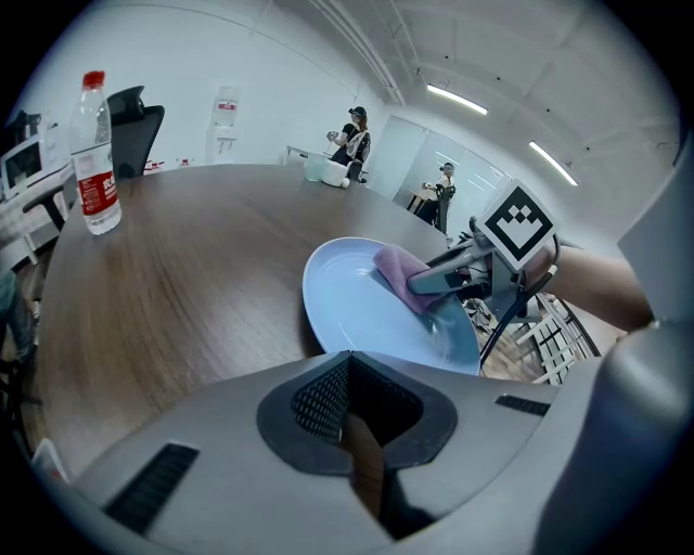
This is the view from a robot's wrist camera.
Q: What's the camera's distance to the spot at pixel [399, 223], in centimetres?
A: roughly 58.4 centimetres
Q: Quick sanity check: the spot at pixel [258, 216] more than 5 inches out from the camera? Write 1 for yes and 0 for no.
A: 1
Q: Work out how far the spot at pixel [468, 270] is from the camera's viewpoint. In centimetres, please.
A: roughly 16.3 centimetres
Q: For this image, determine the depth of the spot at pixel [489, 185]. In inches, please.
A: roughly 129.1 inches
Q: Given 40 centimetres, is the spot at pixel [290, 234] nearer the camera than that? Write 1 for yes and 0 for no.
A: 1
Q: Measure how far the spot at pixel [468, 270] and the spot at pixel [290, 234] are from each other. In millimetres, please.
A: roughly 263 millimetres
